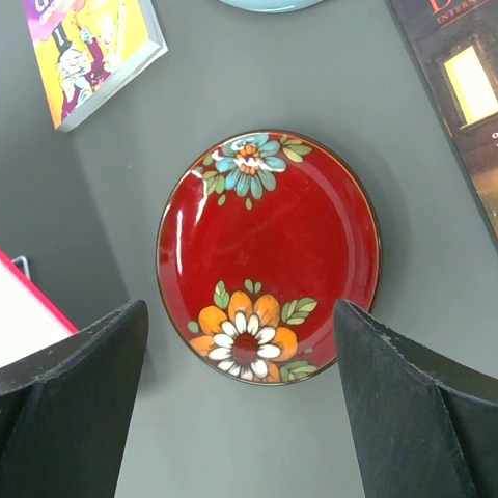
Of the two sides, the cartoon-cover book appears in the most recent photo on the left.
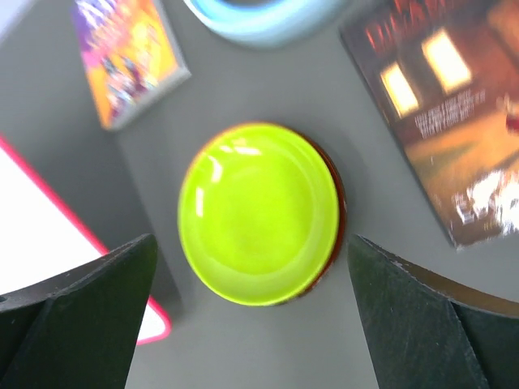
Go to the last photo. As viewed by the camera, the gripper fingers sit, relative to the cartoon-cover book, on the right.
